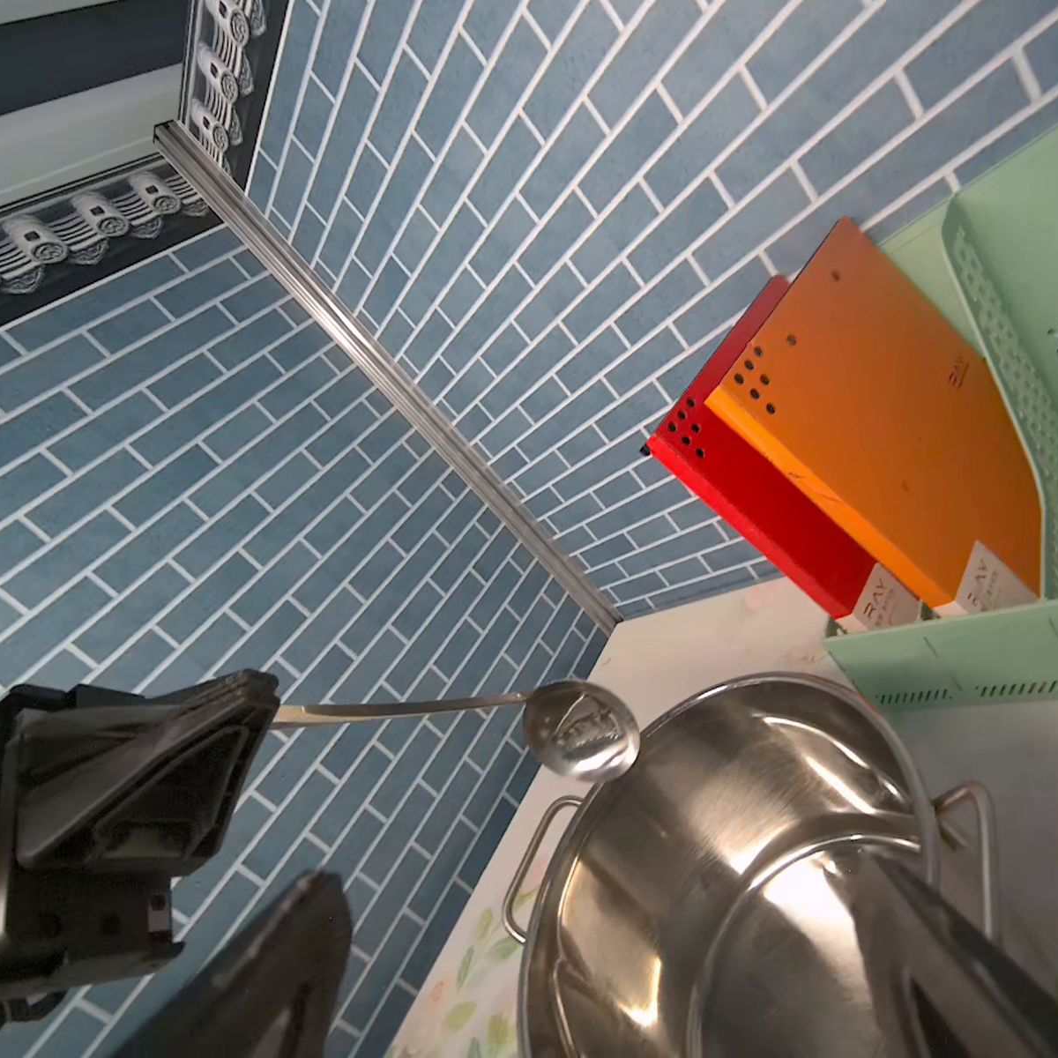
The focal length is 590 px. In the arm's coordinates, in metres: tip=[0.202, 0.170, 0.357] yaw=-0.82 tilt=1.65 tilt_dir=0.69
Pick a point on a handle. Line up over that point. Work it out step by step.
Handle: at (966, 795)
Where the gripper would land: below the picture
Error right in the picture ≈ 0.061 m
Error up in the picture ≈ 0.139 m
Picture right, in the arm's axes = (cos(yaw), sin(yaw)) = (cos(-0.82), sin(-0.82)) = (0.682, -0.731)
Picture up, in the arm's axes = (-sin(yaw), cos(yaw)) = (0.731, 0.682)
Move = error right × picture right + error up × picture up = 0.061 × (0.682, -0.731) + 0.139 × (0.731, 0.682) = (0.143, 0.050) m
Target = tip + move = (0.202, 0.170) + (0.143, 0.050) = (0.345, 0.220) m
Length of the move = √(0.143² + 0.050²) = 0.151 m
Lined up before the move (within 0.02 m)? 0.151 ≥ 0.02, so no
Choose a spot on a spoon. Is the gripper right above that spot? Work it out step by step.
Spoon: at (578, 721)
Where the gripper would land: below the picture
Error right in the picture ≈ -0.087 m
Error up in the picture ≈ 0.219 m
Picture right, in the arm's axes = (cos(yaw), sin(yaw)) = (cos(-0.82), sin(-0.82)) = (0.682, -0.731)
Picture up, in the arm's axes = (-sin(yaw), cos(yaw)) = (0.731, 0.682)
Move = error right × picture right + error up × picture up = -0.087 × (0.682, -0.731) + 0.219 × (0.731, 0.682) = (0.101, 0.213) m
Target = tip + move = (0.202, 0.170) + (0.101, 0.213) = (0.303, 0.383) m
Length of the move = √(0.101² + 0.213²) = 0.236 m
Lined up (within 0.02 m)? 0.236 ≥ 0.02, so no
